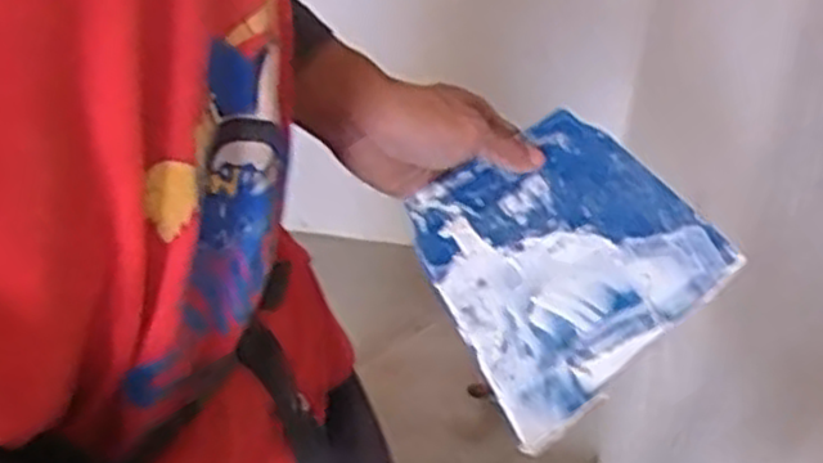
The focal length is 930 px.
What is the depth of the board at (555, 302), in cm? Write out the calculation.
Endpoints: (520, 450), (738, 250)
Actual size ≈ 16.8 cm
Size in the image = √((738 - 520)² + (450 - 250)²) = 296 px
Distance from the camera = focal length · actual size / size in the image = 930 · 16.8 / 296 = 52.8 cm
